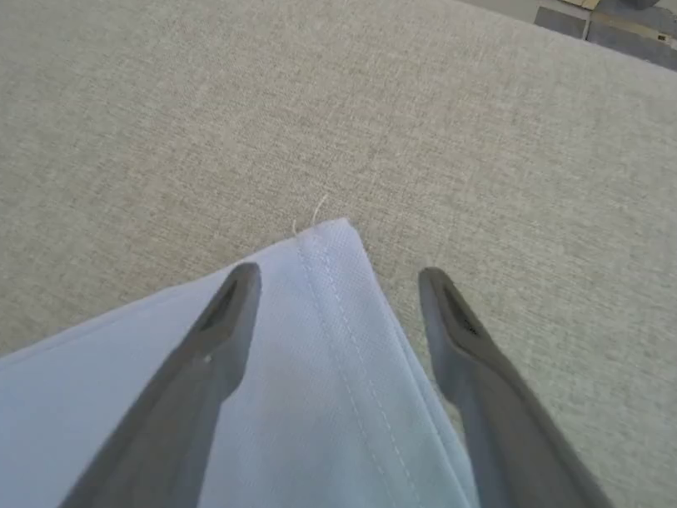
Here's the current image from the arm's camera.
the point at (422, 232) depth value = 13.8 cm
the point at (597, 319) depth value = 13.0 cm
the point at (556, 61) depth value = 16.7 cm
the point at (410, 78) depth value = 16.0 cm
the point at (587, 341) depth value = 12.8 cm
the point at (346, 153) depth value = 14.7 cm
